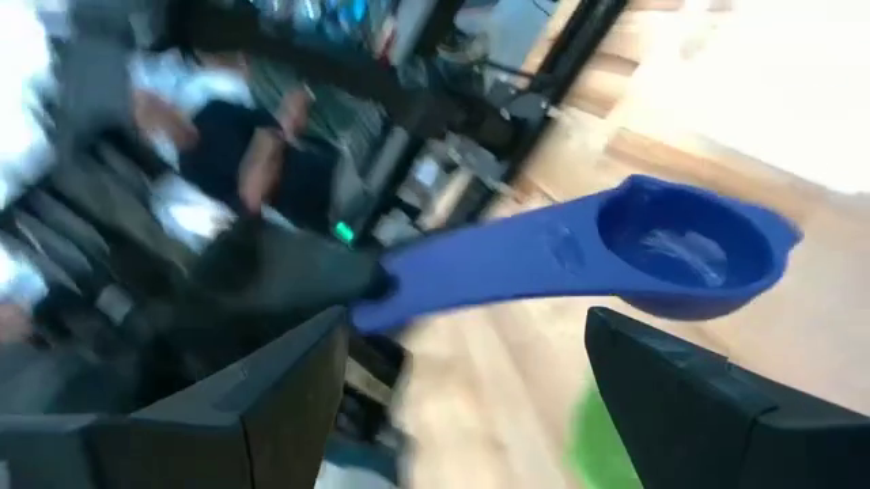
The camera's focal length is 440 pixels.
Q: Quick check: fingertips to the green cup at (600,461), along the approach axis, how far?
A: 0.076 m
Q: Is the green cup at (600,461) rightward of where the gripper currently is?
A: yes
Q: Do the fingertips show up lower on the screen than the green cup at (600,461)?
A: no
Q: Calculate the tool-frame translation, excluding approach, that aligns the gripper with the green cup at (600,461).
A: right: 0.076 m / down: 0.126 m
